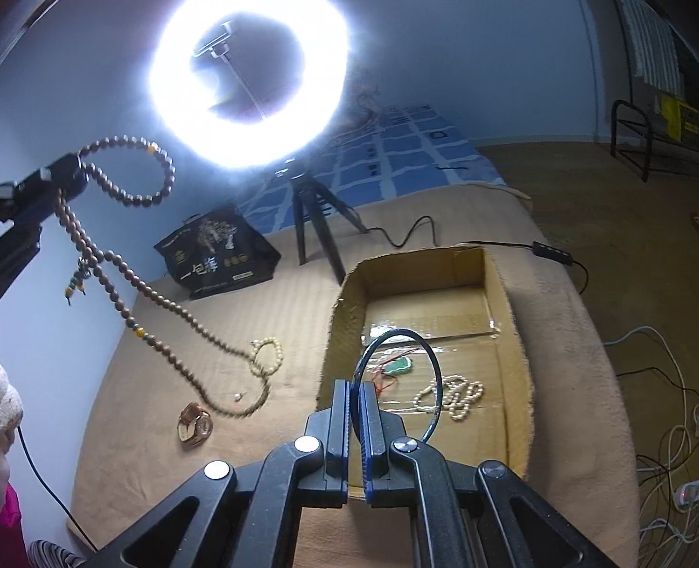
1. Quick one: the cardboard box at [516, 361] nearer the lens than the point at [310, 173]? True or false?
True
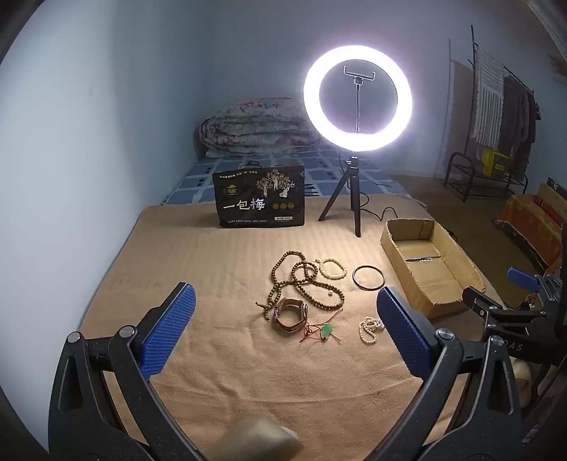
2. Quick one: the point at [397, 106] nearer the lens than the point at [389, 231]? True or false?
True
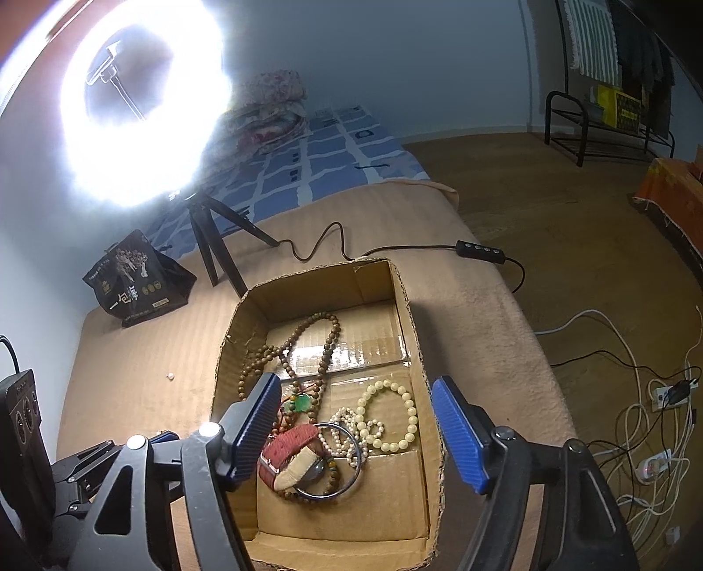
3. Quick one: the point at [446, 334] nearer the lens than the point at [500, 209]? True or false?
True
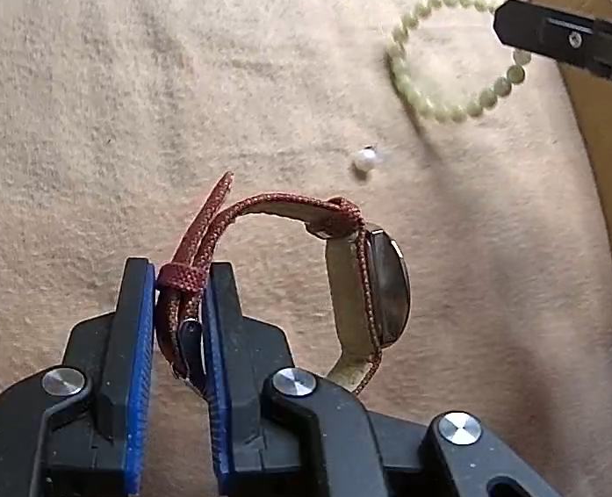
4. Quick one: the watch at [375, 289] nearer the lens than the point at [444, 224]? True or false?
True
